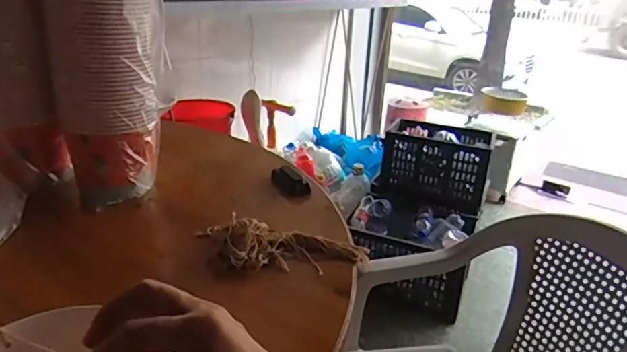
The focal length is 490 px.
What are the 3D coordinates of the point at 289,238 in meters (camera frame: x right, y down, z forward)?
(-0.038, 0.100, 0.778)

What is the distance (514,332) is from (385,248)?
81.1 cm

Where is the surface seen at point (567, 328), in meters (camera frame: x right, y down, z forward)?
(0.486, 0.293, 0.923)

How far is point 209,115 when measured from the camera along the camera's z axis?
6.388 ft

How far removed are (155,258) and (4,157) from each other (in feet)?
1.10

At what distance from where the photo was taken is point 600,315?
2.842 feet

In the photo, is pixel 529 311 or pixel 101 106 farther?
pixel 529 311

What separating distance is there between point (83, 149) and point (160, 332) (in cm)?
65.6

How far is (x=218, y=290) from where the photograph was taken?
2.194 feet

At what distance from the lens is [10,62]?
79.1cm

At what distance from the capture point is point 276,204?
944 mm

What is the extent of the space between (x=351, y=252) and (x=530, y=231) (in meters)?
0.45

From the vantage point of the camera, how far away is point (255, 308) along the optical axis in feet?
2.17

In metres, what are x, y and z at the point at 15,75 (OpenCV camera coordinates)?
(-0.483, -0.163, 0.802)

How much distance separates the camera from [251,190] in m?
0.99

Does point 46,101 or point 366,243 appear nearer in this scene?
point 46,101

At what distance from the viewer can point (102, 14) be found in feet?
2.49

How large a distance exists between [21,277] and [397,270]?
2.230 ft

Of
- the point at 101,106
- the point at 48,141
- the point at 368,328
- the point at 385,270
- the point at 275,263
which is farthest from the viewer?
the point at 368,328

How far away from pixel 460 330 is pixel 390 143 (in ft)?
2.64

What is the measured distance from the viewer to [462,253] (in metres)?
1.02

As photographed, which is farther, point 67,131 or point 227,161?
point 227,161

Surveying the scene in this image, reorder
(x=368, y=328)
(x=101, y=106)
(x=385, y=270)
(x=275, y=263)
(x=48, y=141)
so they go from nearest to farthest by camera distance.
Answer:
(x=275, y=263) < (x=101, y=106) < (x=48, y=141) < (x=385, y=270) < (x=368, y=328)
